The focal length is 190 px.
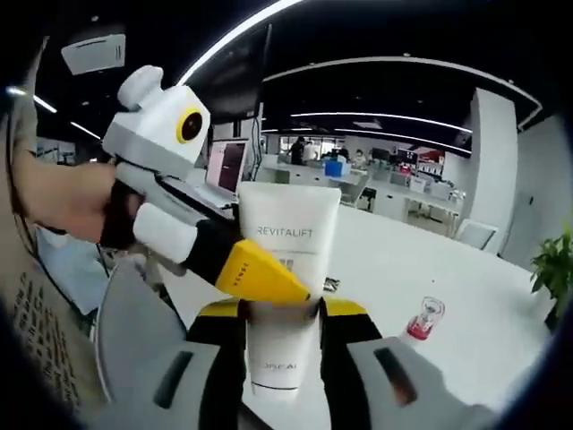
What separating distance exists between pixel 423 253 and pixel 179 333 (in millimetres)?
910

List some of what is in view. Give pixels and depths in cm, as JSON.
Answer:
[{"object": "white table", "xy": [430, 269], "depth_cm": 53.1}]

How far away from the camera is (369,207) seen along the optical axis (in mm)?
3305

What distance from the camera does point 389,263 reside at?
0.584 meters

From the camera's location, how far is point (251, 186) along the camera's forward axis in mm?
88

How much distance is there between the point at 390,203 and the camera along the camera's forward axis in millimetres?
2198

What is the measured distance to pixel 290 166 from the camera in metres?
3.989

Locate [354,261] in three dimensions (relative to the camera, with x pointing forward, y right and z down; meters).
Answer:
(0.607, 0.240, 0.160)

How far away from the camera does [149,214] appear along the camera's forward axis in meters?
0.072

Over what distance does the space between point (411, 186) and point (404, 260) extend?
2.550m

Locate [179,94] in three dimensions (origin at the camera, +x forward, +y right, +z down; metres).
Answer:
(0.092, -0.070, -0.080)

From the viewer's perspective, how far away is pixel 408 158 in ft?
13.528

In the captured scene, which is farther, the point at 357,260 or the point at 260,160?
the point at 260,160

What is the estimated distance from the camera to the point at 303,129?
17.684 ft

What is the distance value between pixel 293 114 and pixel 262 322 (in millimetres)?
5963

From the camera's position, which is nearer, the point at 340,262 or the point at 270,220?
the point at 270,220

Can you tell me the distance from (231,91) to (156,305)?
25.86 inches

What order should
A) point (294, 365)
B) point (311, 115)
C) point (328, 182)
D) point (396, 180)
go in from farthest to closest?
point (311, 115) → point (396, 180) → point (328, 182) → point (294, 365)
